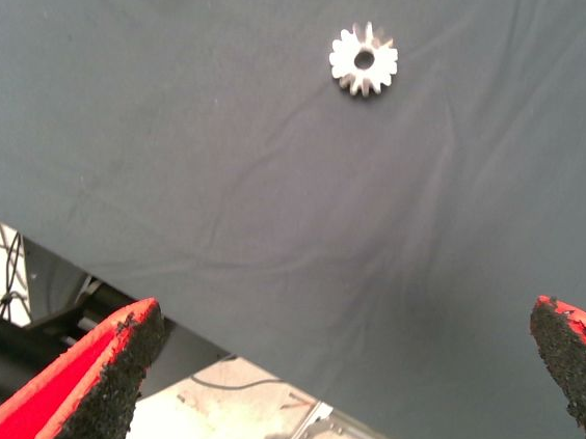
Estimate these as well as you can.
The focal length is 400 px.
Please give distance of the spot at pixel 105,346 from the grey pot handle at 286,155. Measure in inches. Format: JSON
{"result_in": null}
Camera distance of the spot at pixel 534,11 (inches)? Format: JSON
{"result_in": 12.0}
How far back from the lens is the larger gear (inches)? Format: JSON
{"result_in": 12.1}
